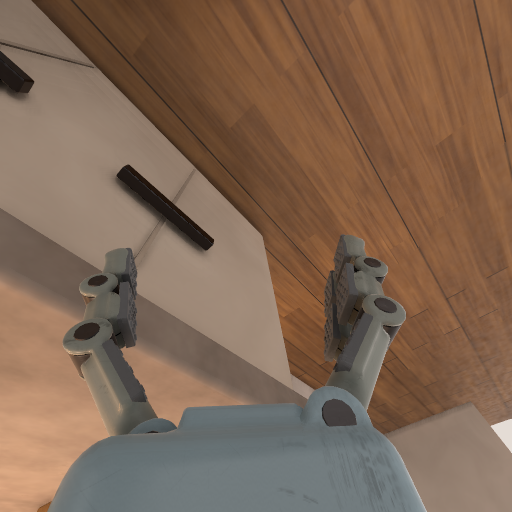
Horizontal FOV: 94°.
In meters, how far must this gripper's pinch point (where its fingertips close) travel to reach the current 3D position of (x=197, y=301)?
0.367

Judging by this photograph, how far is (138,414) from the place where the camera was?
0.067 metres

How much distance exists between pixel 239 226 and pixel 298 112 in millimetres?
523

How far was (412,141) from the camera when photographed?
3.484 feet

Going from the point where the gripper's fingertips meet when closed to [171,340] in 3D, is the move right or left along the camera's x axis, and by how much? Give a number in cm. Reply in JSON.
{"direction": "left", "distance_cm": 9.9}

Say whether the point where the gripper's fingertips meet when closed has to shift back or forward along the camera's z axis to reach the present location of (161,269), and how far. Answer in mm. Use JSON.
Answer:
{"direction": "forward", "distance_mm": 312}

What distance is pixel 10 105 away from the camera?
406mm

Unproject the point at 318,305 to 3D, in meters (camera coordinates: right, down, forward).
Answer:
(0.414, 0.328, 1.571)

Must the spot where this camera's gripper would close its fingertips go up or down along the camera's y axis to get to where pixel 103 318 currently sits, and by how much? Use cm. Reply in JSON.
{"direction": "down", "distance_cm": 2.0}

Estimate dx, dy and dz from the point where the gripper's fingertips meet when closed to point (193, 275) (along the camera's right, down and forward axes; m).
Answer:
(-0.128, 0.039, 0.384)

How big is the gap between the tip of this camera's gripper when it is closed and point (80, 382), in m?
0.301

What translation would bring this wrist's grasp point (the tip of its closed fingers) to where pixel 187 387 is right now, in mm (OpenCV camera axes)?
(-81, 173, 175)

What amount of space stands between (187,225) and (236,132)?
61.2cm

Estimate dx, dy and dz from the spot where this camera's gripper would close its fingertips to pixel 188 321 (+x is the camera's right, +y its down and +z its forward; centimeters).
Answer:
(-11.0, 11.4, 28.4)

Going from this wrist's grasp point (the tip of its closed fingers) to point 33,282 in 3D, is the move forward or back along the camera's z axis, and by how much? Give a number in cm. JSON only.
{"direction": "forward", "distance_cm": 8.0}

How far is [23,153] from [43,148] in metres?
0.047

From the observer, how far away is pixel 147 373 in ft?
0.977

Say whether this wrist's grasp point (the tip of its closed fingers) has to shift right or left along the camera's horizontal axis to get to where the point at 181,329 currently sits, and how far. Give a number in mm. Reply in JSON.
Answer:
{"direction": "left", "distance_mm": 94}

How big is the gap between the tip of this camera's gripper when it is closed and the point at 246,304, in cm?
51.4

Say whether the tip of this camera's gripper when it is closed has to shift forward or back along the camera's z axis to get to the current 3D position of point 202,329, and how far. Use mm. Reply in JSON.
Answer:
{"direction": "forward", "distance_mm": 300}
